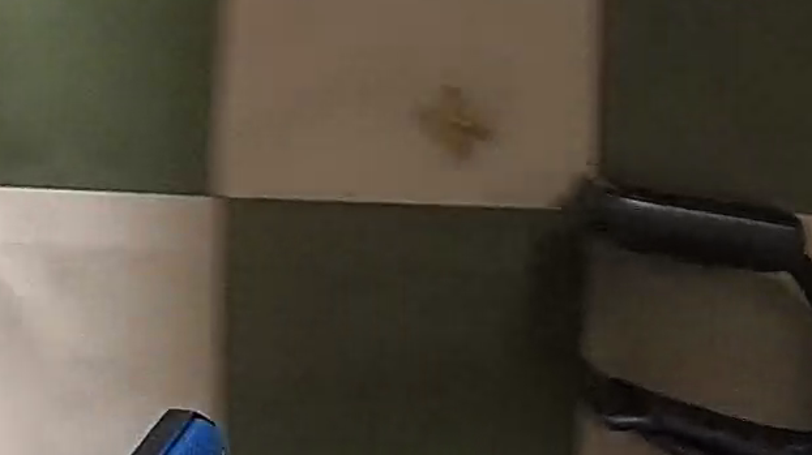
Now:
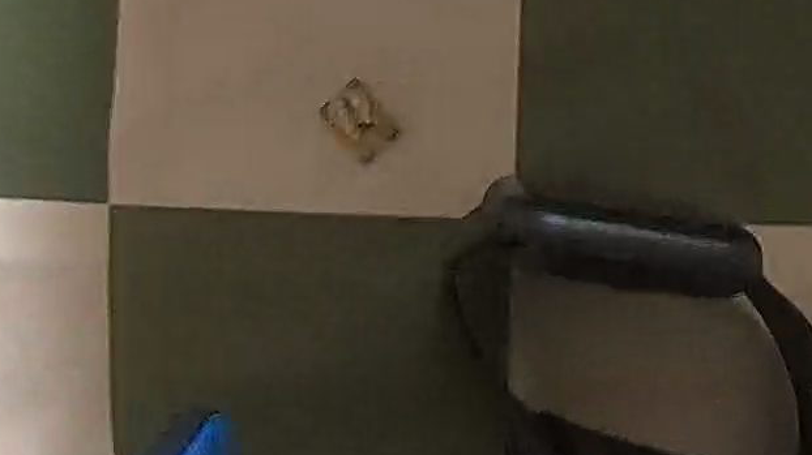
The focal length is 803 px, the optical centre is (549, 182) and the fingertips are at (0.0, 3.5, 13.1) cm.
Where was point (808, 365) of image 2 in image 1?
out of view
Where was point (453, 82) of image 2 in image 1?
[537, 89]
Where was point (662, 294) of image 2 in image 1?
[721, 268]
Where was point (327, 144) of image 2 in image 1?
[425, 142]
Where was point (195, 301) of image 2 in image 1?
[301, 285]
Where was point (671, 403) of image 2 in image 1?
[726, 365]
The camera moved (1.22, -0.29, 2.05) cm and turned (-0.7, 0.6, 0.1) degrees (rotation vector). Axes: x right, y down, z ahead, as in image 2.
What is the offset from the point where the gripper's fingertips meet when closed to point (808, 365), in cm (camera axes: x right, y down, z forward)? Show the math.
Match in image 1: out of view, so can't triangulate
Depth: about 13.0 cm
Right of the camera: about 4.4 cm
Down from the camera: about 3.1 cm
From the fingertips = (right, down, depth) - fingertips = (4.4, 3.1, 13.0) - (0.0, 3.5, 13.1) = (4.4, -0.4, -0.1) cm
If I closed now, would that point be between the fingertips? maybe
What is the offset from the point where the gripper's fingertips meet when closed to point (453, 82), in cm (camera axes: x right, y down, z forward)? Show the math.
Match in image 1: (537, 89)
Lens distortion: small
Without the rotation = (537, 89) rotated by (0.7, -0.6, -0.1) degrees = (528, 79)
Disparity in x = 528 - 453 = 75 px
Pixels from centre = 528 - 549 = -21 px
Depth = (focal length * move right - pixels from centre * move ahead) / disparity = (803 * 1.22 - (-21) * 2.05) / 75 = (979.66 - (-43.05)) / 75 = 1022.71 / 75 = 13.6 cm
Right of the camera = (x - centre x) * depth / focal length = (453 - 549) * 13.6 / 803 = -1.6 cm
Down from the camera = (y - centre y) * depth / focal length = (82 - 182) * 13.6 / 803 = -1.7 cm
From the fingertips = (right, down, depth) - fingertips = (-1.6, -1.7, 13.6) - (0.0, 3.5, 13.1) = (-1.6, -5.2, 0.5) cm
If I closed now, would that point be between the fingertips? no
